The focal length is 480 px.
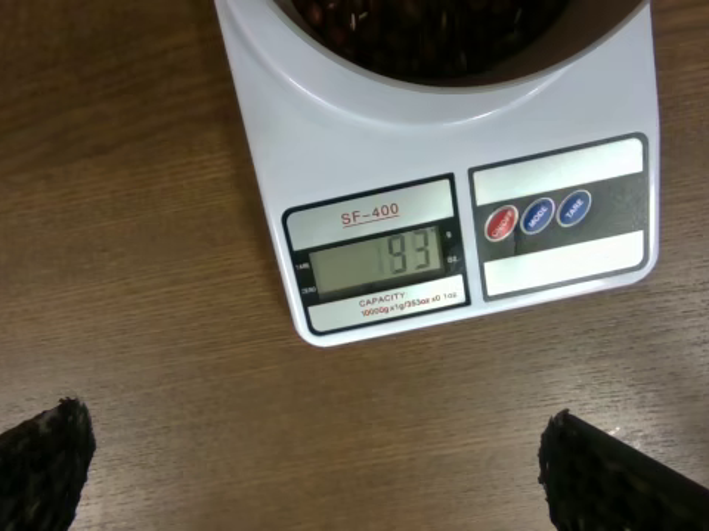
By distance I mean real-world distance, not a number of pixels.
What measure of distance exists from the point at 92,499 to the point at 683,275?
0.983ft

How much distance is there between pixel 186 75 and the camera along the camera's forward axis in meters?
0.197

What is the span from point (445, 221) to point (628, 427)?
0.455ft

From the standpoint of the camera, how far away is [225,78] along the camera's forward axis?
0.198 metres

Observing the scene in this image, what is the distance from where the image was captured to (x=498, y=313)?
220 millimetres

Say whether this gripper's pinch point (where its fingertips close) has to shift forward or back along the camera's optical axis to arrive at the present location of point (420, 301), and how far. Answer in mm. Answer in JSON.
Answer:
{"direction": "forward", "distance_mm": 106}

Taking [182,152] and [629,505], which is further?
[182,152]

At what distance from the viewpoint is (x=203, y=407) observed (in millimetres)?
224

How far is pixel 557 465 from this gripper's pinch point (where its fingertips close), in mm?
47

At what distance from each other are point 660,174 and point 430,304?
0.374ft

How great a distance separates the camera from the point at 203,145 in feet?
0.663

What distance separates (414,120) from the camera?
17.6 centimetres

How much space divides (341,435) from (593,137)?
16.7 cm

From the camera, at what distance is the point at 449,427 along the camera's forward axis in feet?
0.754

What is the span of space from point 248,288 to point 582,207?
143 mm

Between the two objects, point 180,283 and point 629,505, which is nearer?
point 629,505

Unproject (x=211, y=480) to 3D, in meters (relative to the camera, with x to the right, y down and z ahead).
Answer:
(-0.070, 0.106, 0.231)

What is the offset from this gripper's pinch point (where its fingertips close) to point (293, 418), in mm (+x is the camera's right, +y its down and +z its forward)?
(-23, 39, 131)

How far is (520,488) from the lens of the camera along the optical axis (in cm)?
23.7

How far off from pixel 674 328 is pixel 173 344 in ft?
0.751

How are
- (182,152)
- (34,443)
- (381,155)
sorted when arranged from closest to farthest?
(34,443), (381,155), (182,152)

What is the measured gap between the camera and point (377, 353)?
22.2cm

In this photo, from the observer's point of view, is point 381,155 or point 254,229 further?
point 254,229

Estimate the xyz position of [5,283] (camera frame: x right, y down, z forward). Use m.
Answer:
(-0.161, 0.009, 0.210)

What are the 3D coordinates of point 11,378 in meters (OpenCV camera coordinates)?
(-0.164, 0.054, 0.218)

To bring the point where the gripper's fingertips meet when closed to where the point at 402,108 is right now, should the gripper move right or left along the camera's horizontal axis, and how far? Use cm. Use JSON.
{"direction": "right", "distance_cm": 2.4}

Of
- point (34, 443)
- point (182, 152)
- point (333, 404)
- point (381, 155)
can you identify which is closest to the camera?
point (34, 443)
